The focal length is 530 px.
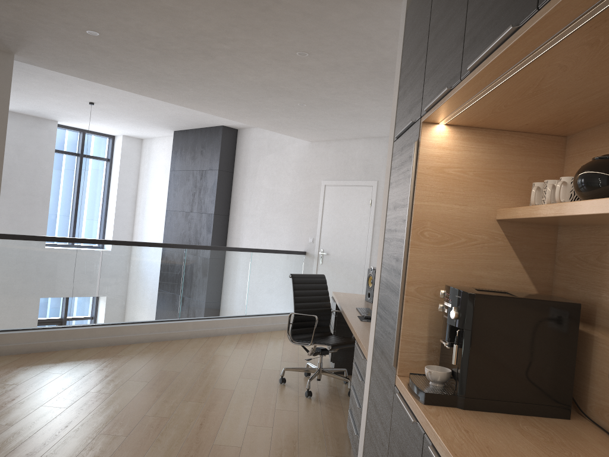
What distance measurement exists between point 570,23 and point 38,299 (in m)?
5.16

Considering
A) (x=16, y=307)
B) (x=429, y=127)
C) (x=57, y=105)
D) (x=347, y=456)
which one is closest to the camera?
(x=429, y=127)

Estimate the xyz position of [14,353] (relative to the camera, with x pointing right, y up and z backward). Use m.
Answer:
(-2.66, -1.15, -4.85)

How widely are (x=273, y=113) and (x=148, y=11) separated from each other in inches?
108

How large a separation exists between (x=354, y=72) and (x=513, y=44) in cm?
311

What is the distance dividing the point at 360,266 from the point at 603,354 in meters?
5.19

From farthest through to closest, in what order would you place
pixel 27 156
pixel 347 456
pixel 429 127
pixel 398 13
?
1. pixel 27 156
2. pixel 347 456
3. pixel 398 13
4. pixel 429 127

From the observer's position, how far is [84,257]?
5.36m

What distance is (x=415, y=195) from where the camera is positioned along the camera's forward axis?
83.5 inches

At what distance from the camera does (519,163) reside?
83.8 inches

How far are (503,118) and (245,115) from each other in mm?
4689

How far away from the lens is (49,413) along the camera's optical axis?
3.55m

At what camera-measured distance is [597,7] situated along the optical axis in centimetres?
101

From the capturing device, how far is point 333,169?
7382mm

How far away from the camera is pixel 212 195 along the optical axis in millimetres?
8794

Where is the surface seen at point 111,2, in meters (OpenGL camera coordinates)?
(-1.21, 1.42, -3.31)

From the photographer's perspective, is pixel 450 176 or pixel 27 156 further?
pixel 27 156

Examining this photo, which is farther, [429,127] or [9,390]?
[9,390]

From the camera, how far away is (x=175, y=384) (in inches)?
175

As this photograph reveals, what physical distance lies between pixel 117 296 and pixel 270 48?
127 inches

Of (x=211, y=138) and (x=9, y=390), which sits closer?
(x=9, y=390)

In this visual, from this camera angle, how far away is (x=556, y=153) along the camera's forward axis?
2.13m

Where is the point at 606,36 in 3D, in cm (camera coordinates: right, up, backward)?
(66, 42, -114)
